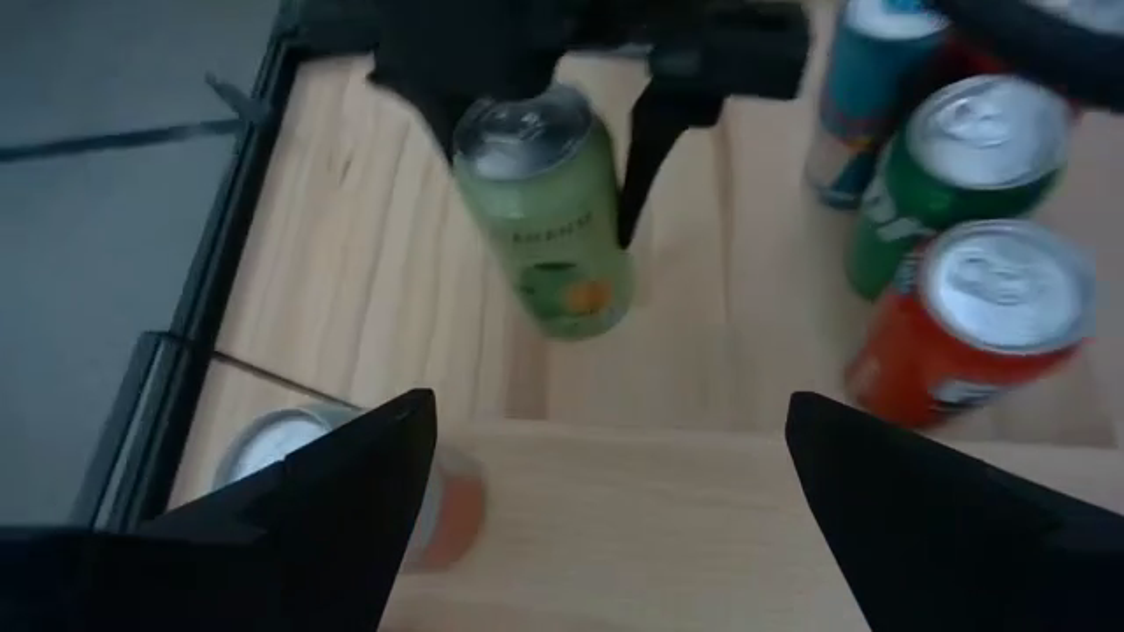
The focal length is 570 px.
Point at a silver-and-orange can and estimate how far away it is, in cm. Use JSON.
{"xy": [980, 323], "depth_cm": 20.7}
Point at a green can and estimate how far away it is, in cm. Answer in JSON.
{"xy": [533, 146], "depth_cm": 21.7}
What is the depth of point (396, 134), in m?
0.478
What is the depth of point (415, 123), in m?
0.476
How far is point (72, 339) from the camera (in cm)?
166.4
